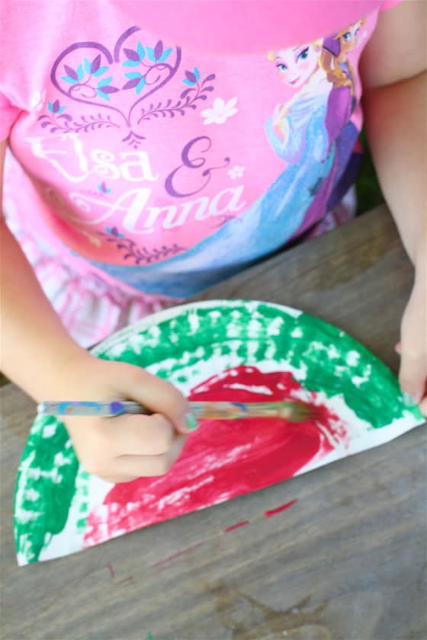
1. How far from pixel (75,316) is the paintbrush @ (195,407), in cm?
Approx. 19 cm.
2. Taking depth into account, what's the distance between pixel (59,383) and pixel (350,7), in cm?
Approx. 27 cm.
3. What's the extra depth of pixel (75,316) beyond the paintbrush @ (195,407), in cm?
Approx. 16 cm.
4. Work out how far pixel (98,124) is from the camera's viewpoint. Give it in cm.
Approx. 47 cm.
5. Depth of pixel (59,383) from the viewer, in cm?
Approx. 49 cm.
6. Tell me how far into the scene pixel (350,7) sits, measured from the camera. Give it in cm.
Approx. 31 cm.
